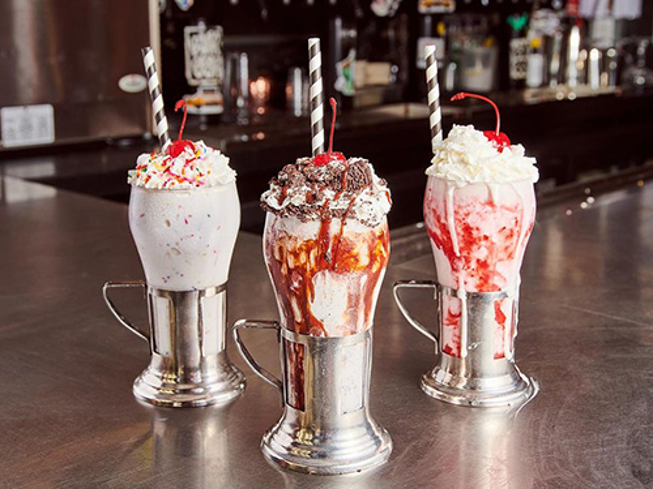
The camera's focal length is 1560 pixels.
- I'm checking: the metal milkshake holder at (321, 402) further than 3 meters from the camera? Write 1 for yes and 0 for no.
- 0
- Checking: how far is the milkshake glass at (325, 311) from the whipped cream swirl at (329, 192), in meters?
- 0.082 meters
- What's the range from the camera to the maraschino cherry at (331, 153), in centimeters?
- 107.3 centimeters
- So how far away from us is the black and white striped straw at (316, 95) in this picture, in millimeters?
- 1082 millimeters
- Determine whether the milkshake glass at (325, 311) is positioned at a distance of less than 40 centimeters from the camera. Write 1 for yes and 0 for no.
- 0
